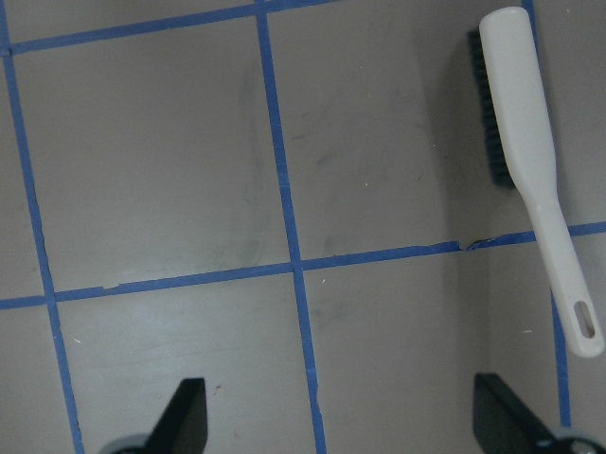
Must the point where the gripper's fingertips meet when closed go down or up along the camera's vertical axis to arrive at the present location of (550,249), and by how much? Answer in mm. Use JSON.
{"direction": "up", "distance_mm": 40}

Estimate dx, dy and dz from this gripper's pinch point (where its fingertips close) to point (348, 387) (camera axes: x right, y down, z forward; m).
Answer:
(0.028, 0.099, 0.267)

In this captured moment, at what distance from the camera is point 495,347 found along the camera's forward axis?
418mm

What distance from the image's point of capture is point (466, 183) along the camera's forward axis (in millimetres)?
404

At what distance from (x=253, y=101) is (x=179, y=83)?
0.07 m

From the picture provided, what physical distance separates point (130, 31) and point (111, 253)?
209 millimetres

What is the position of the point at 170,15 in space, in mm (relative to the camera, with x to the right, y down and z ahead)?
(-126, -191, 400)

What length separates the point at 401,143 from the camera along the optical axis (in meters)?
0.40

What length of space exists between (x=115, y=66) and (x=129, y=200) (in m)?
0.12

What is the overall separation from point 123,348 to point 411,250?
297 millimetres

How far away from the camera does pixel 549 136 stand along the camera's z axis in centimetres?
35.0

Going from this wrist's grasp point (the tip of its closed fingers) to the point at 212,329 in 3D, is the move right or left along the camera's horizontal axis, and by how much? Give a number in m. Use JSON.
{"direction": "left", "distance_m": 0.104}

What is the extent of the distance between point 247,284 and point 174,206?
0.10 meters

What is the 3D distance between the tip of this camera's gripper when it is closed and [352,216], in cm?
26.2

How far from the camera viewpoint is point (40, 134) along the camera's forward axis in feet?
1.36

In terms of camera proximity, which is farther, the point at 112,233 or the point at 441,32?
the point at 112,233

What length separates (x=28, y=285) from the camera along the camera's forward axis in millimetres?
428

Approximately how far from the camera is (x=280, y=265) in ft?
1.37

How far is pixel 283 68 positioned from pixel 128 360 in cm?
32.0

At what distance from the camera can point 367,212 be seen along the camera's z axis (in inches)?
16.16

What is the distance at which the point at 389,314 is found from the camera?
418mm

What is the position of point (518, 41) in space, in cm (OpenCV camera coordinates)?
(16.5, -14.4, 34.3)

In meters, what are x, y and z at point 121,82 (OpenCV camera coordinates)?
(-0.174, -0.132, 0.408)
